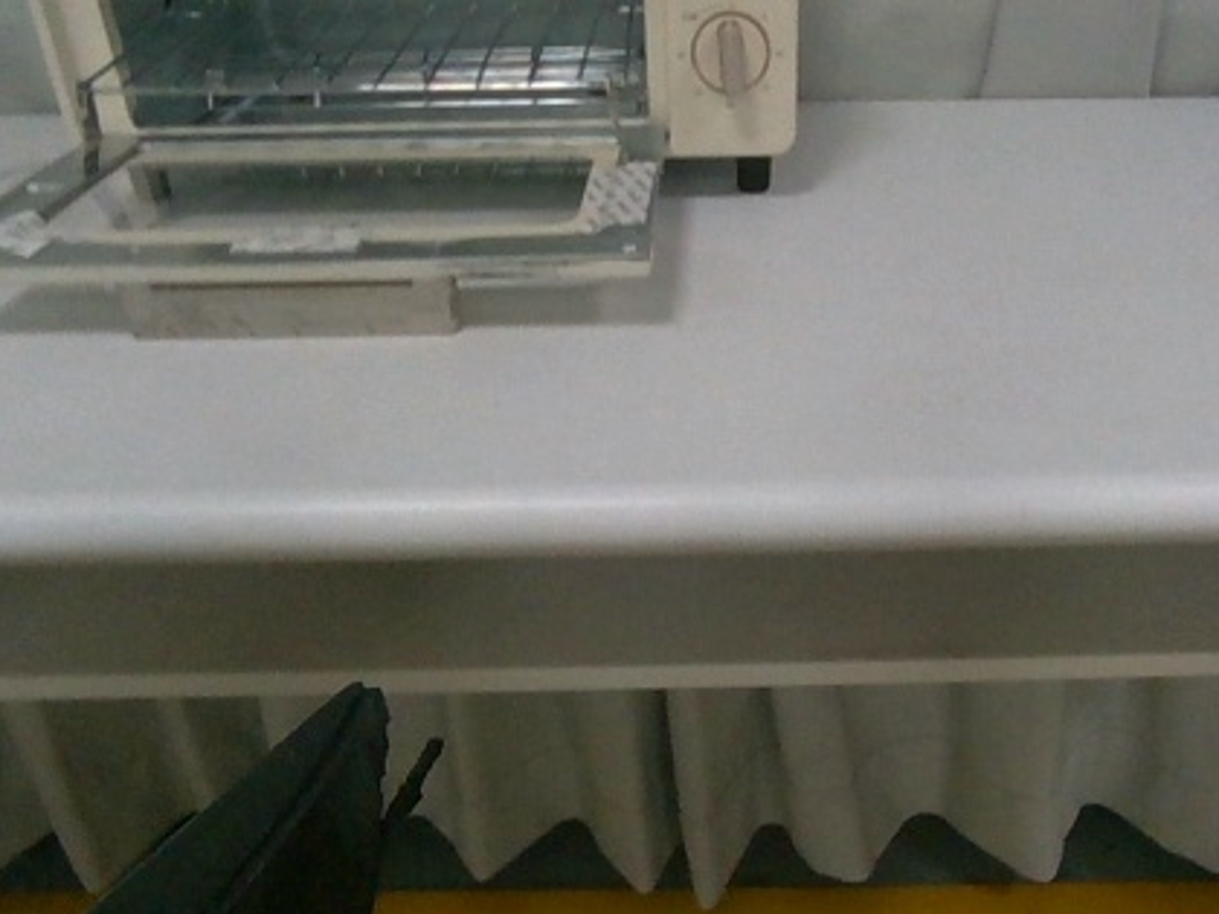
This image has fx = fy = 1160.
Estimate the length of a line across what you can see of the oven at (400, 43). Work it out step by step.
Physical size ≈ 35.6 cm
Endpoints: (46, 46), (797, 40)
Size in the image = √((797 - 46)² + (46 - 40)²) = 751 px
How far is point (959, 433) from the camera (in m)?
0.434
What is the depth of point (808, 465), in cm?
41.0
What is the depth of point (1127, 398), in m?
0.458
